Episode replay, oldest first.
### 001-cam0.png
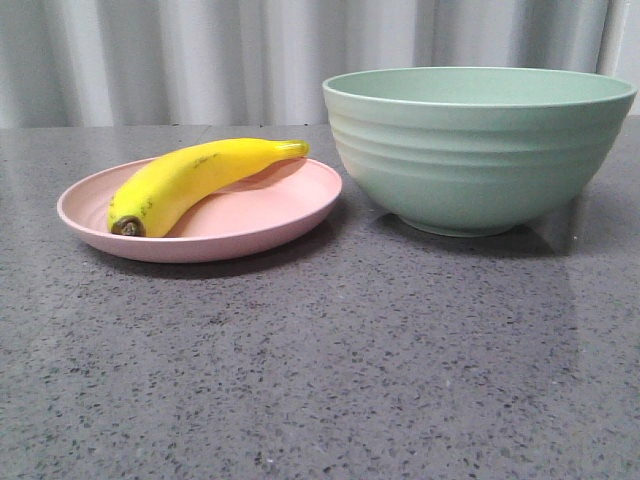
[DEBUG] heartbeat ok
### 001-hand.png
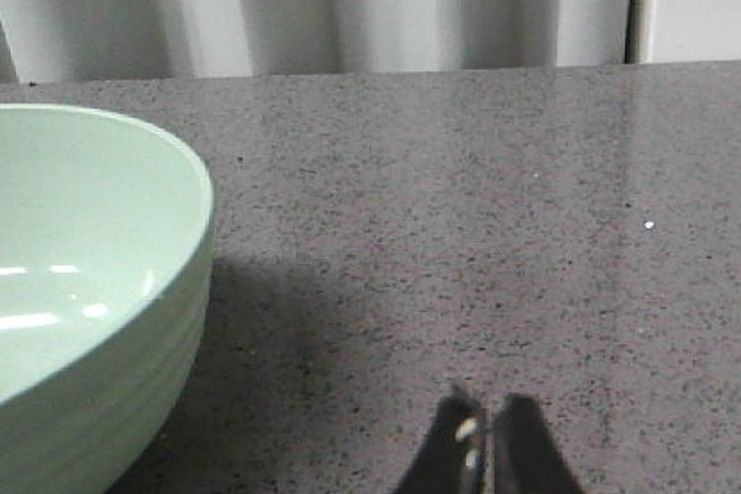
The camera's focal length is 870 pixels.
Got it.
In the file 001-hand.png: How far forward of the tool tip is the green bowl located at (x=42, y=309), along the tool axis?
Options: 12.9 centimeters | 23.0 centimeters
23.0 centimeters
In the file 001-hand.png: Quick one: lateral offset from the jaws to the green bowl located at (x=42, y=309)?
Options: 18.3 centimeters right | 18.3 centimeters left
18.3 centimeters left
